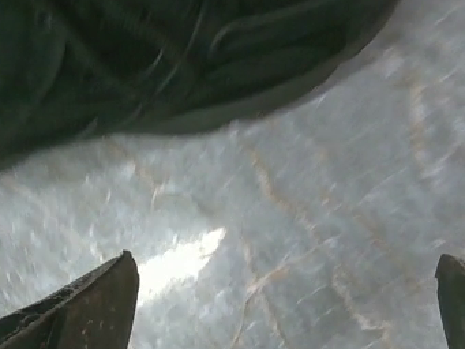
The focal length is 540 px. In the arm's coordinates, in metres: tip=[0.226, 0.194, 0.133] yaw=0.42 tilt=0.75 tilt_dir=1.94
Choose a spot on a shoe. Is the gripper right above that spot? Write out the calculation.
Shoe: at (179, 0)
Where the gripper would land: (276, 209)
Gap right in the picture ≈ -0.034 m
Gap up in the picture ≈ 0.082 m
Picture right, in the arm's axes = (cos(yaw), sin(yaw)) = (cos(0.42), sin(0.42)) = (0.913, 0.408)
Picture up, in the arm's axes = (-sin(yaw), cos(yaw)) = (-0.408, 0.913)
Move = gap right × picture right + gap up × picture up = -0.034 × (0.913, 0.408) + 0.082 × (-0.408, 0.913) = (-0.064, 0.061) m
Goal = tip + move = (0.226, 0.194) + (-0.064, 0.061) = (0.162, 0.255) m
Length of the move = √((-0.064)² + 0.061²) = 0.088 m
Lined up (within 0.02 m)? 0.088 ≥ 0.02, so no
